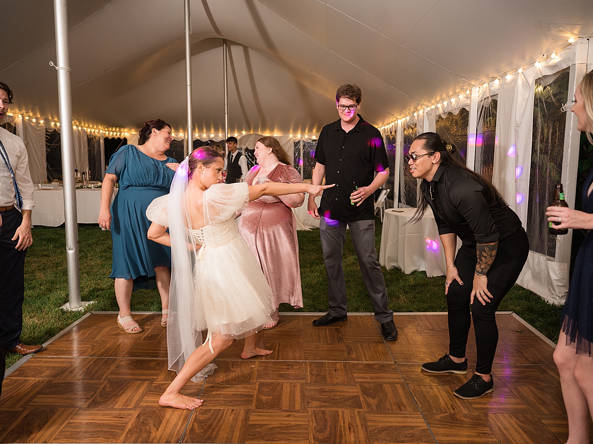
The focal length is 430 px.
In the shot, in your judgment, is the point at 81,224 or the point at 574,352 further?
the point at 81,224

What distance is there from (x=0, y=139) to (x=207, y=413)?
2.00 meters

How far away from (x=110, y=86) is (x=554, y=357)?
432 inches

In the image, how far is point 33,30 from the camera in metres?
6.83

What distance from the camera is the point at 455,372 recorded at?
2.56 m

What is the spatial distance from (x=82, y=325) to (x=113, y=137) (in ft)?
38.8

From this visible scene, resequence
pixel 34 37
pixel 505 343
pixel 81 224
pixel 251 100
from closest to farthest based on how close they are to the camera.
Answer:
1. pixel 505 343
2. pixel 34 37
3. pixel 81 224
4. pixel 251 100

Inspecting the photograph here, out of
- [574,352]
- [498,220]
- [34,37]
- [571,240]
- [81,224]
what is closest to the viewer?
[574,352]

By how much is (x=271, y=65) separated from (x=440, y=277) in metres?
7.89

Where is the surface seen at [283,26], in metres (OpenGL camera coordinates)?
(-0.24, 3.58, -7.79)

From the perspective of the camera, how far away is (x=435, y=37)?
5.07 meters

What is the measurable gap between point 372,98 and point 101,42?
5.39m

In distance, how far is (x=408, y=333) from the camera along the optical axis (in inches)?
125

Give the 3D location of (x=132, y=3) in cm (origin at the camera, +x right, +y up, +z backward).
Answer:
(-285, 381, -737)

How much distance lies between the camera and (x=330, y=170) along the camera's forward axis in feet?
10.5

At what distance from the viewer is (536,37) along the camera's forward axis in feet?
12.8

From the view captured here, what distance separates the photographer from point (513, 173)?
15.1ft

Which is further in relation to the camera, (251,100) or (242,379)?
(251,100)

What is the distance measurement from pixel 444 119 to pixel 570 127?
303 centimetres

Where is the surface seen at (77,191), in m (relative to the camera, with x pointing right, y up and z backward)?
(-4.46, 0.62, -8.61)

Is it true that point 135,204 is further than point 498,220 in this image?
Yes

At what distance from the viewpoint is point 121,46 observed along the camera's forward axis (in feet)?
27.8

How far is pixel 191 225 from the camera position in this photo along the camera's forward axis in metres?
2.23
